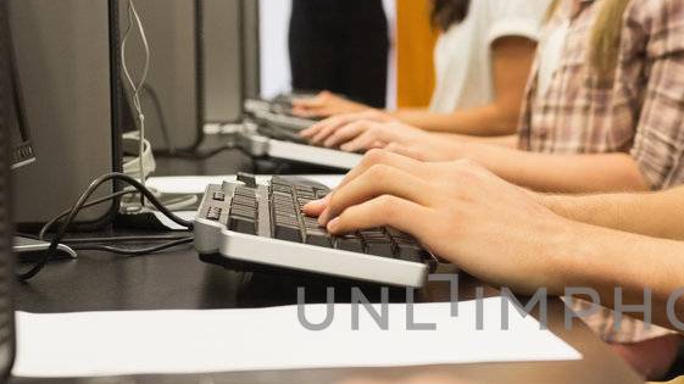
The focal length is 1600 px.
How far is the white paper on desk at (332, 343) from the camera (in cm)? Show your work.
Edge pixels: (14, 346), (553, 332)
Physical span ≈ 29.0 cm
Span in the image = √((553 - 14)² + (346 - 332)²) = 539 px
Depth = focal length · physical span / span in the image = 1600 · 29.0 / 539 = 86.1 cm
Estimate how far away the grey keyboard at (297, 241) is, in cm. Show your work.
Edge pixels: (193, 229), (431, 260)
Physical span ≈ 15.2 cm
Span in the image = √((431 - 193)² + (260 - 229)²) = 240 px
Depth = focal length · physical span / span in the image = 1600 · 15.2 / 240 = 101.3 cm
